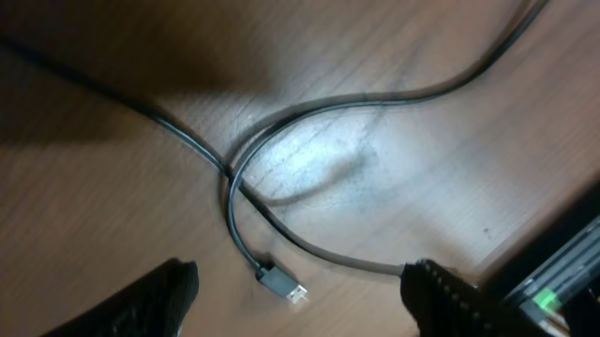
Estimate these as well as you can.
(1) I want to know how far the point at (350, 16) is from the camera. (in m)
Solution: The depth is 0.136 m.
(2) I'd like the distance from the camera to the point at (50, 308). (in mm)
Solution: 158 mm from the camera.
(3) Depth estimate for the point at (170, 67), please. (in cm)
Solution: Estimated at 12.5 cm.
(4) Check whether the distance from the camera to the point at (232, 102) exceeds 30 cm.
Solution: no
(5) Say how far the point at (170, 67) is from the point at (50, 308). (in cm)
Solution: ~14.2 cm
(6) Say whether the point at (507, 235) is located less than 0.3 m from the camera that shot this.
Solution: yes
